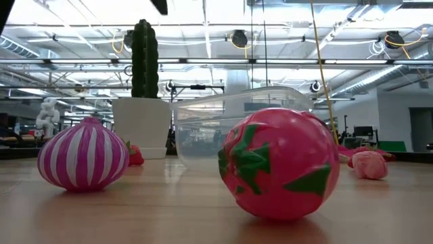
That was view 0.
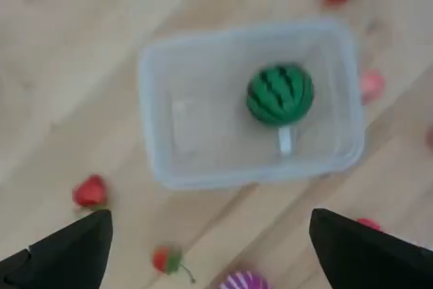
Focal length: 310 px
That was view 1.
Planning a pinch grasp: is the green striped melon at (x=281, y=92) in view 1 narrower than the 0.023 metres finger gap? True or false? False.
